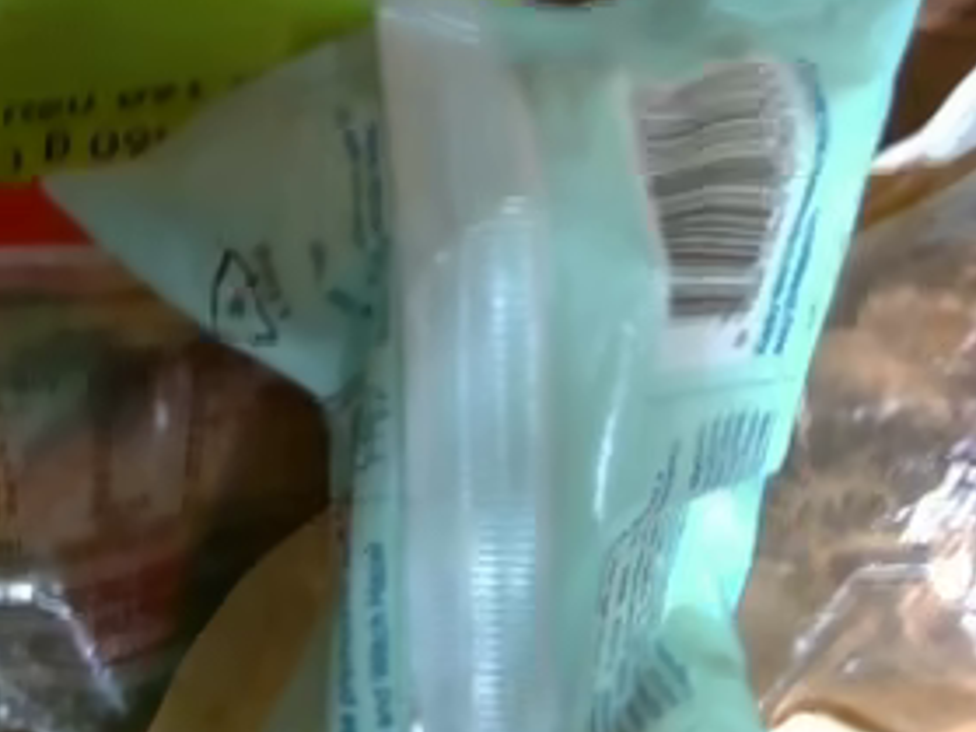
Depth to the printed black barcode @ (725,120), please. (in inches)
Depth: 3.9 inches.
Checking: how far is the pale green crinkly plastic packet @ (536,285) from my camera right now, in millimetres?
It's roughly 90 millimetres from the lens.
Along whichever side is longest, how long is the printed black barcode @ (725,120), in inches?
It's 0.8 inches long.
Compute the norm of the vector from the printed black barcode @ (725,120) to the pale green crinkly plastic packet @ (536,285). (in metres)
~0.025 metres
